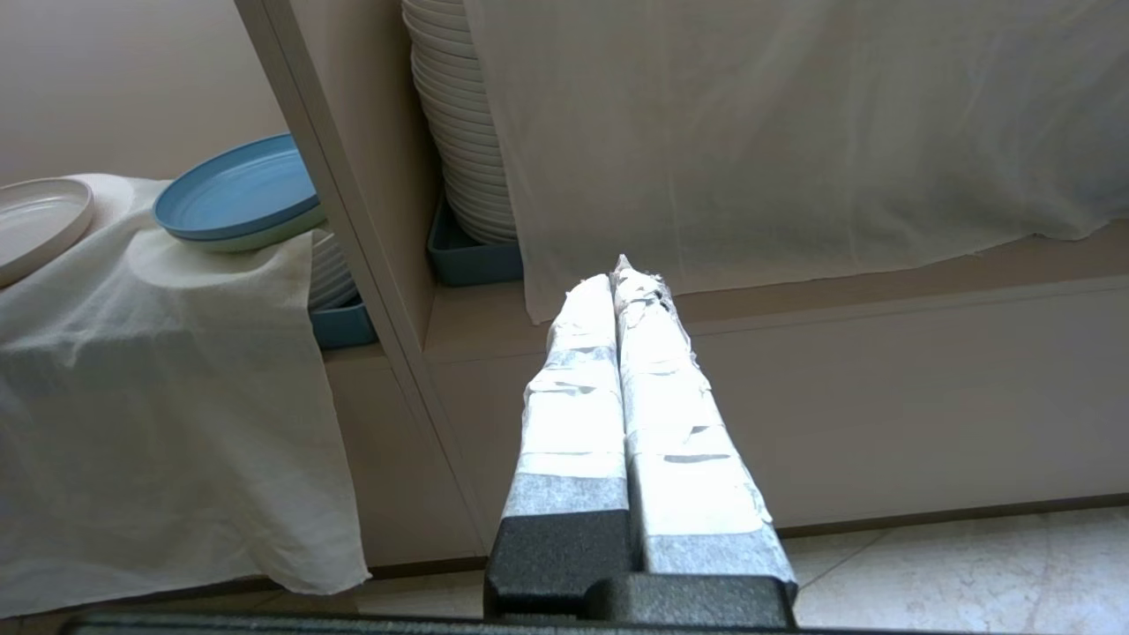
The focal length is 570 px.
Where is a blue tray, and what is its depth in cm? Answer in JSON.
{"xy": [467, 256], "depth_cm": 51.6}
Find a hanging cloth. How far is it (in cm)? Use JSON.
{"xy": [794, 133], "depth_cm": 45.2}
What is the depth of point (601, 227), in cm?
49.0
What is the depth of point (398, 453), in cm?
55.3
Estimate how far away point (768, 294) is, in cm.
48.0
